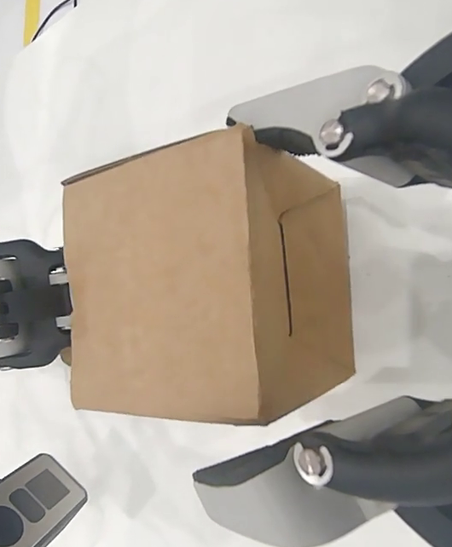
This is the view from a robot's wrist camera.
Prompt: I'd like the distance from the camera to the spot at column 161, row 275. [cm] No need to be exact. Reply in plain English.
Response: It's roughly 12 centimeters from the lens.

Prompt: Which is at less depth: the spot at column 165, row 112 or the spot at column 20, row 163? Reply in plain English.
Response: Going with the spot at column 165, row 112.

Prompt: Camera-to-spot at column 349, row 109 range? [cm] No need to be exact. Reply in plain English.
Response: 9 centimeters, roughly.

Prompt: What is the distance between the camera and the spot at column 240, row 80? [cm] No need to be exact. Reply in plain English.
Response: The depth is 22 centimeters.

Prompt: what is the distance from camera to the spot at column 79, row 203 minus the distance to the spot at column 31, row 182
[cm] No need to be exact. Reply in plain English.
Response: Estimated -19 centimeters.

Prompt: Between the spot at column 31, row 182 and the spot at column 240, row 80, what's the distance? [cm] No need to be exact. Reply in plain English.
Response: Best guess: 20 centimeters.

